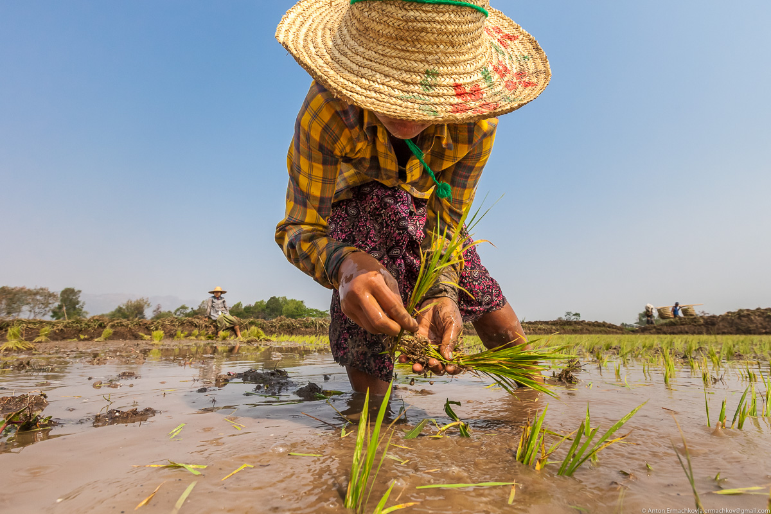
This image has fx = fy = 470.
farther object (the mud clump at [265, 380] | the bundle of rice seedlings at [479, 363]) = the mud clump
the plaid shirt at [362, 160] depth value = 0.864 metres
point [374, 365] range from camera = 0.921 metres
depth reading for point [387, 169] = 0.862 metres
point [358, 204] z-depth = 0.942 metres
